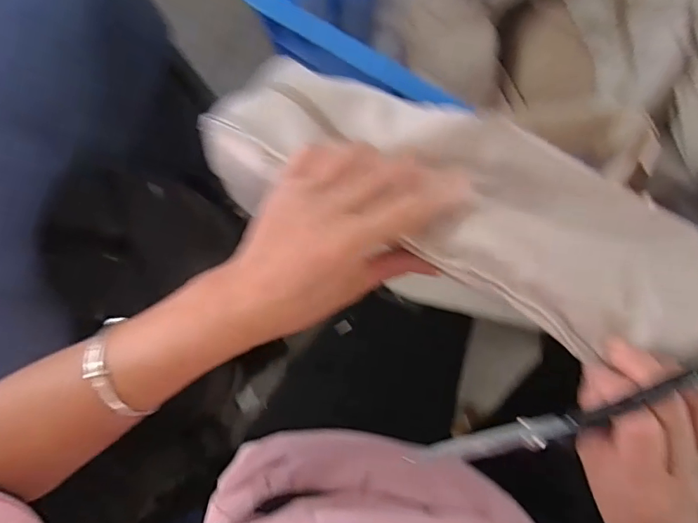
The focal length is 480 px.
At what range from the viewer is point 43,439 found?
1.081 ft

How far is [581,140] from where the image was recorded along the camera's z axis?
429mm

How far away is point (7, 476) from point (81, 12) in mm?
444

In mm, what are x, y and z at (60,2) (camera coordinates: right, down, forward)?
(-280, -256, 497)

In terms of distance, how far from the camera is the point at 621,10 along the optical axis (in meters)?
0.510

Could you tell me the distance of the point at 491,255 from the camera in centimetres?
27.7

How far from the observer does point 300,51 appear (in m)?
0.520

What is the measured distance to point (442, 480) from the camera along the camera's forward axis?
15.78 inches

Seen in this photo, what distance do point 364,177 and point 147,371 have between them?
0.173m

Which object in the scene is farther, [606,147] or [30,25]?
[30,25]

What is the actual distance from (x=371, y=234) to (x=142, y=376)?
162mm

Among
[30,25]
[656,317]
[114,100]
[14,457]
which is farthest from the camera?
[114,100]

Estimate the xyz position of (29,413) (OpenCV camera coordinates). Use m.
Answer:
(-0.197, 0.094, 0.325)

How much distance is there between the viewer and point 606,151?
41.1cm

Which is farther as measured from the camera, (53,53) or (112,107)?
(112,107)

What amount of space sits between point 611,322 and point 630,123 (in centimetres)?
23.8

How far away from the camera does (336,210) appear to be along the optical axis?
0.891 ft

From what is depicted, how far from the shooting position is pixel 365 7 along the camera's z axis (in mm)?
699

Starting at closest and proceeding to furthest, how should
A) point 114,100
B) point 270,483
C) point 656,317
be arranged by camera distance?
point 656,317
point 270,483
point 114,100

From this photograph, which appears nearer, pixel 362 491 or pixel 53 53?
pixel 362 491

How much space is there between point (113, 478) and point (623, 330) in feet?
1.940

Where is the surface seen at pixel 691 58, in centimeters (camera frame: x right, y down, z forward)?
(38.1, -22.5, 48.3)

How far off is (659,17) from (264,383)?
824 mm
